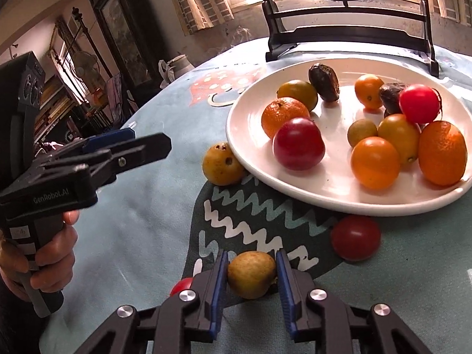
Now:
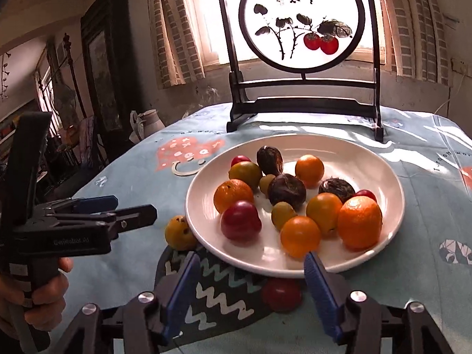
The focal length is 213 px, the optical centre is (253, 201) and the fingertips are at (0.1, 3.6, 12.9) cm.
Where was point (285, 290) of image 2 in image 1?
[361, 231]
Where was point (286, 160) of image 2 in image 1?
[342, 82]
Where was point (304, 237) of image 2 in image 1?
[383, 163]
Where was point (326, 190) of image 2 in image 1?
[399, 111]
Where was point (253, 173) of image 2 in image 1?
[306, 91]
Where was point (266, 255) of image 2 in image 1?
[332, 187]
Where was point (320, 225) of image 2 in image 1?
[399, 150]
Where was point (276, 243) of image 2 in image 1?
[342, 172]
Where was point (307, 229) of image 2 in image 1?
[386, 153]
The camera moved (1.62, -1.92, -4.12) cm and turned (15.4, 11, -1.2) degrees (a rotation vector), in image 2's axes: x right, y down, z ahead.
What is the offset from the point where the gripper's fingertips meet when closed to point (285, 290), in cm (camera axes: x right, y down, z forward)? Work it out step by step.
Match in image 1: (361, 231)
Lens distortion: too large to triangulate
Depth ≈ 14.8 cm
Right of the camera ≈ 2.3 cm
Down from the camera ≈ 6.6 cm
From the fingertips = (right, down, depth) - fingertips = (2.3, 6.6, 14.8) - (0.1, 3.6, 12.9) = (2.2, 3.0, 1.9) cm
Would closing now pinch that exact spot? no
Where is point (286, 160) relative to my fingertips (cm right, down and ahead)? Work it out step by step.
Match in image 1: (342, 82)
Lens distortion: too large to triangulate
Depth ≈ 32.4 cm
Right of the camera = (x - centre x) × depth / focal length = (286 - 253) × 32.4 / 213 = 5.0 cm
Down from the camera = (y - centre y) × depth / focal length = (160 - 201) × 32.4 / 213 = -6.2 cm
From the fingertips = (right, down, depth) - fingertips = (5.0, -6.2, 32.4) - (0.1, 3.6, 12.9) = (4.9, -9.8, 19.5) cm
Would closing now pinch that exact spot? no
